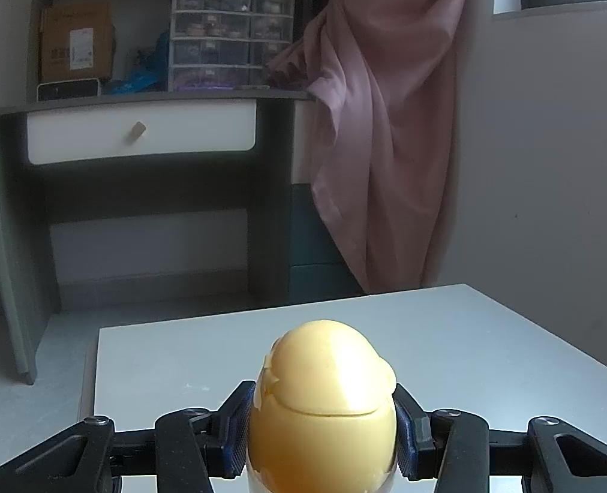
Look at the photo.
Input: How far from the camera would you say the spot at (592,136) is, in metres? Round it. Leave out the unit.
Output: 0.72
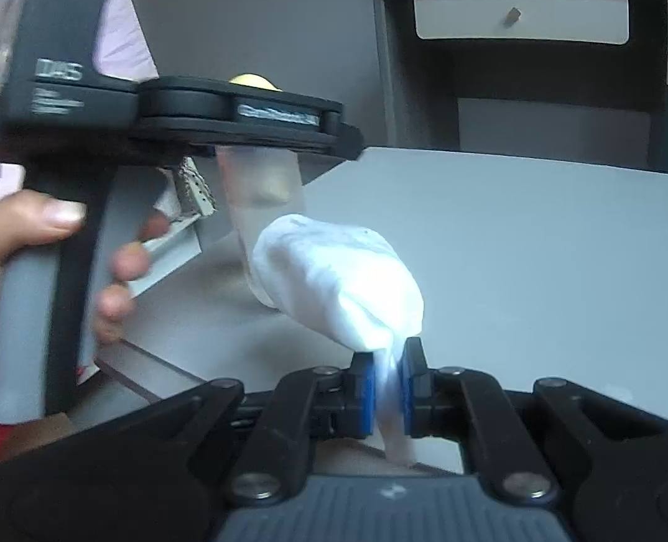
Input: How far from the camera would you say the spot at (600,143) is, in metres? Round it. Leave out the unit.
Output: 1.40
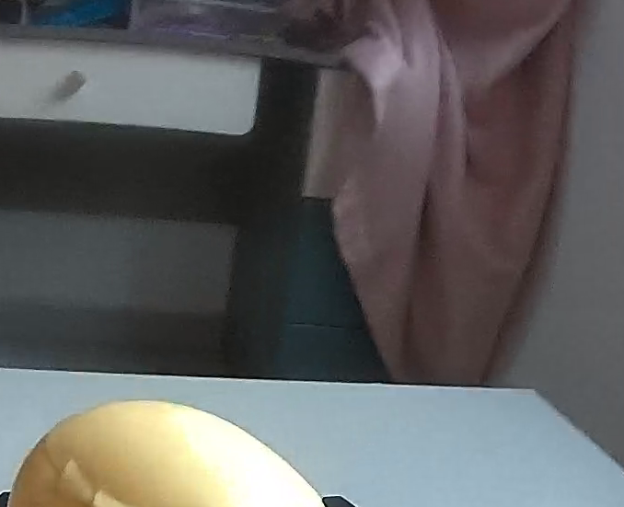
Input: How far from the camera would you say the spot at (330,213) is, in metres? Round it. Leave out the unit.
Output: 1.13
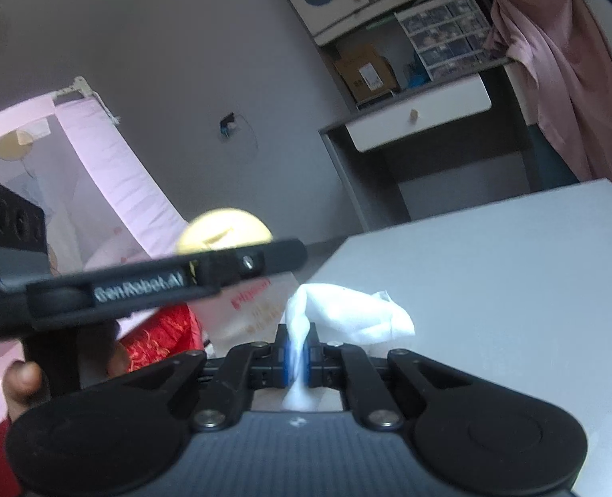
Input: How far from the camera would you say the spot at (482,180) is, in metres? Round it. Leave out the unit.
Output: 1.33
